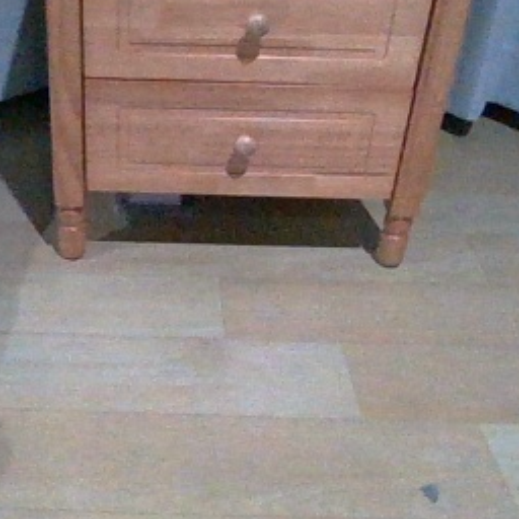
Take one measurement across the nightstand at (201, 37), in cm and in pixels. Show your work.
Real size ≈ 42.4 cm
Endpoints: (50, 35), (459, 43)
Size in the image = √((459 - 50)² + (43 - 35)²) = 409 px
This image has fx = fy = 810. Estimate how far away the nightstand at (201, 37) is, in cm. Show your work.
Depth = focal length × real size / size in the image = 810 × 42.4 / 409 = 84.0 cm
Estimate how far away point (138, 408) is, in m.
0.824
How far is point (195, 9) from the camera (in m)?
0.821
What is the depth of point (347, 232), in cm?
111.9
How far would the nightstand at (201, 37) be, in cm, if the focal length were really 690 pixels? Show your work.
Depth = focal length × real size / size in the image = 690 × 42.4 / 409 = 71.5 cm
